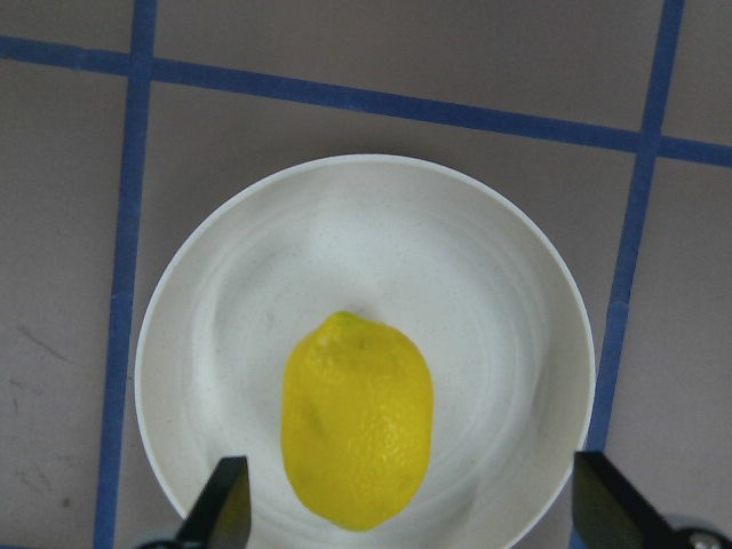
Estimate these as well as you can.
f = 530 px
For the lemon at [357, 391] versus the bowl at [397, 240] in the camera frame, the vertical direction is down.
The sideways direction that takes the gripper toward the lemon at [357, 391] is left.
